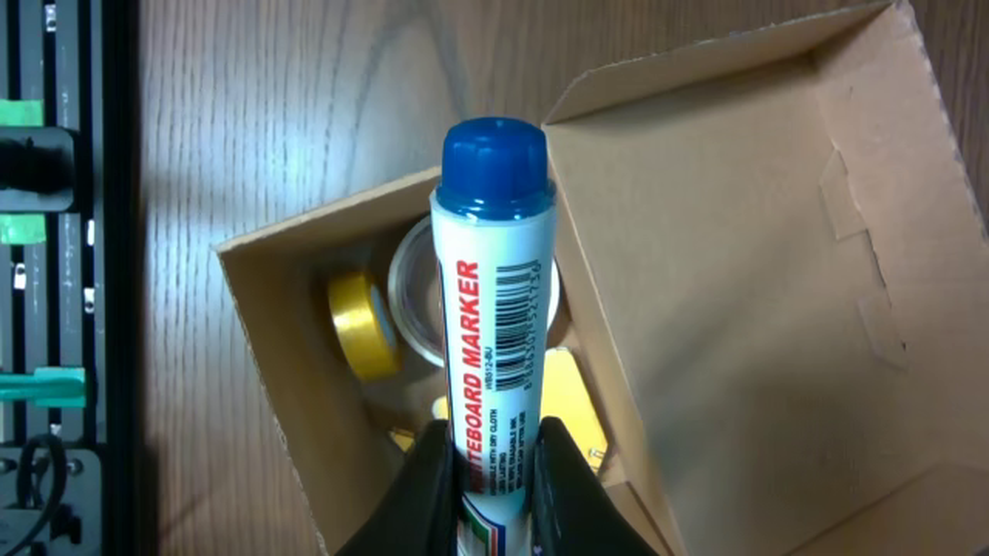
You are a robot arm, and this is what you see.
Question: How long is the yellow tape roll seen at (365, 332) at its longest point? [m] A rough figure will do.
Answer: 0.05 m

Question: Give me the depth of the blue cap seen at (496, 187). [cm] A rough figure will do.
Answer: 6 cm

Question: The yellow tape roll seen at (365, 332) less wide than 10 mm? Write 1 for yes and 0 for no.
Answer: 0

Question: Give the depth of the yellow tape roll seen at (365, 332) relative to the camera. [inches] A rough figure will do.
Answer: 10 in

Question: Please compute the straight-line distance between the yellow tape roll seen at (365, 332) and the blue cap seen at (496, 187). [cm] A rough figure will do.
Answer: 20 cm

